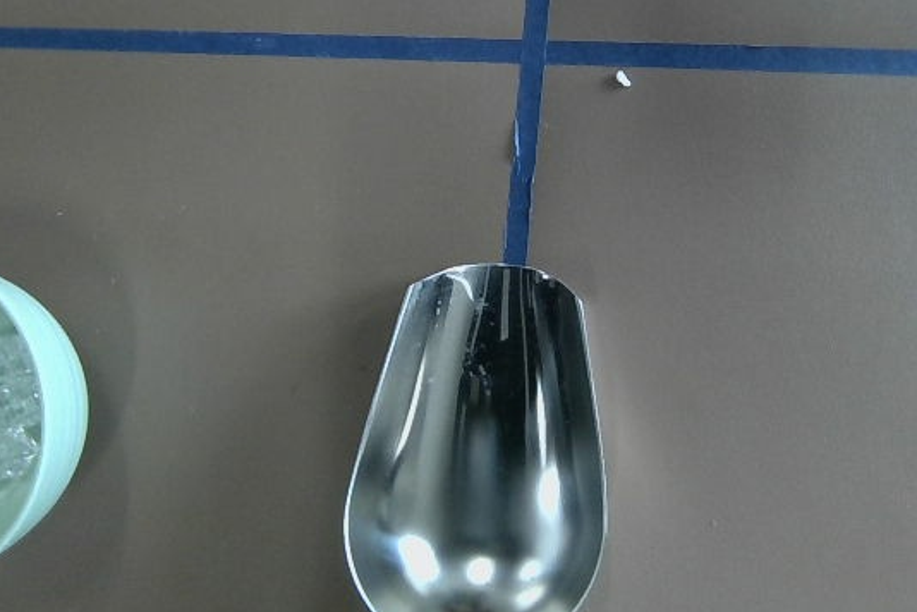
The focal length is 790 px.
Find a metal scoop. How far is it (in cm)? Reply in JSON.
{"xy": [476, 514], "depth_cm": 30.5}
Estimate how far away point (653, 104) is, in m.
0.323
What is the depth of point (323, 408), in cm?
34.6
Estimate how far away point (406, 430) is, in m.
0.308
